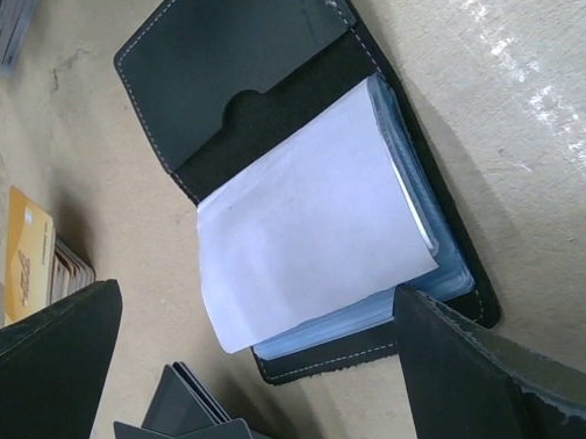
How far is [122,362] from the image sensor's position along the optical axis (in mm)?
282

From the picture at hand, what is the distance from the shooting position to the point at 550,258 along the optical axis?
0.136 m

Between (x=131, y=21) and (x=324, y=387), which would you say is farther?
(x=131, y=21)

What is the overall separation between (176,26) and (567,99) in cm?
14.0

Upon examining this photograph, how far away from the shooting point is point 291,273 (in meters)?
0.170

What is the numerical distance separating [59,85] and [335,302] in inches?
9.04

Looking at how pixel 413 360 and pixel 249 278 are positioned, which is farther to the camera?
pixel 249 278

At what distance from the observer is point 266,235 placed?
17.7 cm

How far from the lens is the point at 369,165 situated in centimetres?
14.8

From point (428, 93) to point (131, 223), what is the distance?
17.1 centimetres

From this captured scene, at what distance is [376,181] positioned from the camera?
0.146 m

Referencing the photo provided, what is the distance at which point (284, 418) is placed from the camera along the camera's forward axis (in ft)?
0.676

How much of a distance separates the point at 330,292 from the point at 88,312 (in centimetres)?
7.2

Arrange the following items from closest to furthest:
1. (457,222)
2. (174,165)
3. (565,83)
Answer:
(565,83), (457,222), (174,165)

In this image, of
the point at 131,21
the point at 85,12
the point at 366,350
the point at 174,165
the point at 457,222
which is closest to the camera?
the point at 457,222

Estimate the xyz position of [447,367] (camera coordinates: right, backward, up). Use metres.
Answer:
(0.032, -0.105, -0.031)

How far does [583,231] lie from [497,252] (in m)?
0.023

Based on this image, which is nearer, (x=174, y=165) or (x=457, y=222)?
(x=457, y=222)

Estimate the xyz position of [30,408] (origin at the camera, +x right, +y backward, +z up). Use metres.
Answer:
(-0.050, -0.094, -0.036)

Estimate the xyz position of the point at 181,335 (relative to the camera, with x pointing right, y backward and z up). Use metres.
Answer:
(-0.055, -0.244, -0.057)

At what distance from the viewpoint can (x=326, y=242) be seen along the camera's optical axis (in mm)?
160

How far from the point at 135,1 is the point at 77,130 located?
0.285 feet

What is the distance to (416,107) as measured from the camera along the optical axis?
0.156m
